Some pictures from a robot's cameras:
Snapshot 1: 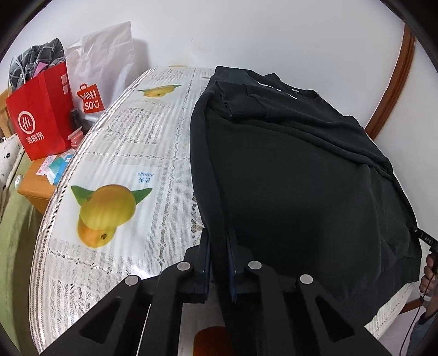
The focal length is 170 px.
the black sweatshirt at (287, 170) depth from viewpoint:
18 centimetres
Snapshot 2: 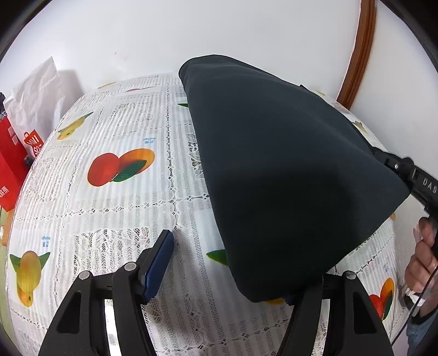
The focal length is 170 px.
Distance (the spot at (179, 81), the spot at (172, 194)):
36 centimetres
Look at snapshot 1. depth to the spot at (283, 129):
23 centimetres
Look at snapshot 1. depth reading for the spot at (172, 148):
18 centimetres
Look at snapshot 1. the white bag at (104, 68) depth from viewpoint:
28 centimetres
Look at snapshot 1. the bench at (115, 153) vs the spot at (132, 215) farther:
The bench at (115, 153)
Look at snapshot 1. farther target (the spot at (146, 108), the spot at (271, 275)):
The spot at (146, 108)
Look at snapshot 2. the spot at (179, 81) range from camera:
37 centimetres
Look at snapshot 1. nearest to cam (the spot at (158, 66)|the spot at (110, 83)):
The spot at (110, 83)
